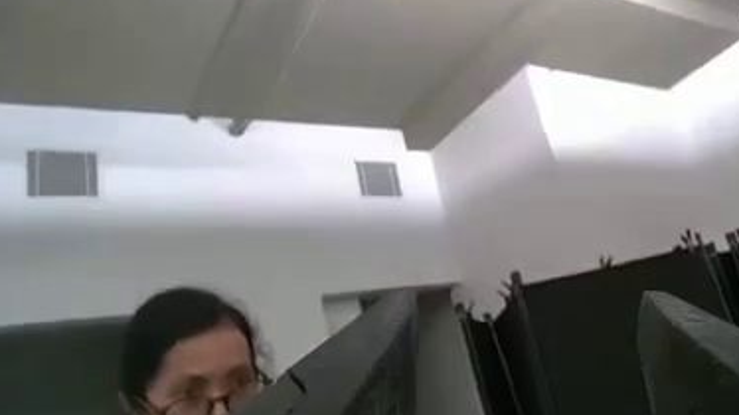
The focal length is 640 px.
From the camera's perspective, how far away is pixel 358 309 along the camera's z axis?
353.7cm

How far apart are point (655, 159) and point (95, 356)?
9.666ft

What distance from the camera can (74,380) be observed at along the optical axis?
3.169 metres

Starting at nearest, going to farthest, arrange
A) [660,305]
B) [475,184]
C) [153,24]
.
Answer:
1. [660,305]
2. [153,24]
3. [475,184]

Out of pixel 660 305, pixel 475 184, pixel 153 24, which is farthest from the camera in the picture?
pixel 475 184

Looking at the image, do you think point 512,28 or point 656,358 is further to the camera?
point 512,28

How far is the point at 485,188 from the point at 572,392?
1.467 m

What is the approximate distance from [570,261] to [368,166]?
1374 millimetres

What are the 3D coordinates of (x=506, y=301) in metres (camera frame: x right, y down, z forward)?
(0.576, 0.391, 2.613)

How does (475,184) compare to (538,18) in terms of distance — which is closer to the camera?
(538,18)

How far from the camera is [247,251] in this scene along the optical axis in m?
3.450

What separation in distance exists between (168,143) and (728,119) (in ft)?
9.612

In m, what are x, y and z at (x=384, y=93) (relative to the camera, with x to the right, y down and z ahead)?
(0.096, -0.627, 3.564)

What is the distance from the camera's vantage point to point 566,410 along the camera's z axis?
2.326m

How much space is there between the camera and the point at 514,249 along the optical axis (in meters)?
3.316

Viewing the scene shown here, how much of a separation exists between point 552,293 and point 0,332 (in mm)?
2406

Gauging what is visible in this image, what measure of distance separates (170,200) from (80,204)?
398 mm

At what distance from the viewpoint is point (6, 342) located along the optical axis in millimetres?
3151

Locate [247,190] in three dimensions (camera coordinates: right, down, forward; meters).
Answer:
(-0.626, -0.091, 3.572)

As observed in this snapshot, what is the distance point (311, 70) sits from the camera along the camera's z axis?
10.831 ft

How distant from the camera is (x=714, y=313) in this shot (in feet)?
7.798

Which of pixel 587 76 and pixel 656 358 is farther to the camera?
pixel 587 76

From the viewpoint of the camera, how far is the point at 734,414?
0.069m
